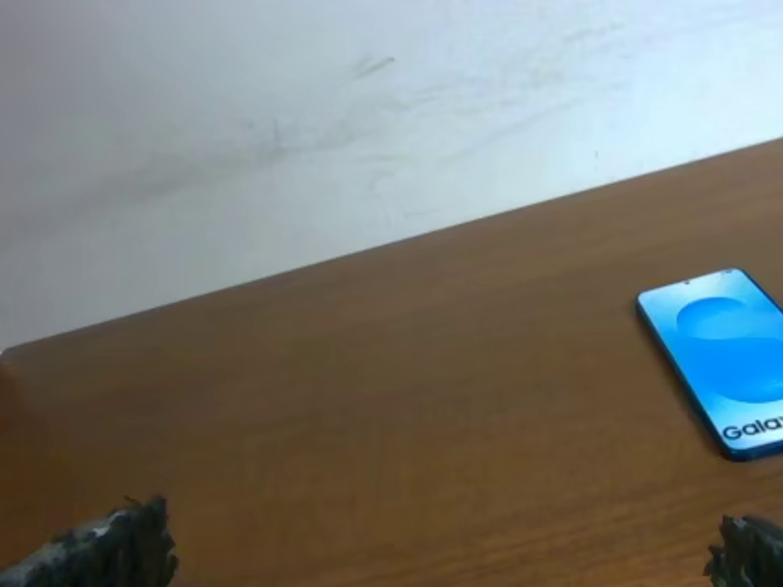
Input: Relative to my gripper, is the phone on the left or the right? Answer in a sentence.
Output: I'm going with right.
Input: Approach-axis distance from fingertips to the phone, please. [mm] A rough figure will do. Tell me briefly.
Output: 195 mm from the fingertips.
